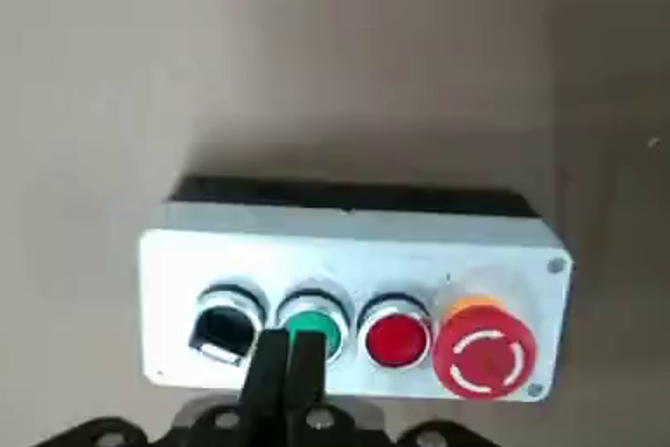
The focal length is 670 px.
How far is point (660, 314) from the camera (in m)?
0.343
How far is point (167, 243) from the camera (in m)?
0.263
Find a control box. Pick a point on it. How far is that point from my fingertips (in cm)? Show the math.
Where the fingertips would meet: pixel (294, 366), depth ≈ 15.6 cm
Control box: pixel (433, 290), depth ≈ 26.3 cm
Forward = object depth − fingertip depth = 26.3 − 15.6 = 10.7 cm
Right of the fingertips ≈ 4.9 cm
Down from the fingertips ≈ 0.5 cm
Total distance = √(forward² + right² + down²) = √(10.7² + 4.9² + 0.5²) = 11.8 cm
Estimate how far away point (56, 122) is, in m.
0.314
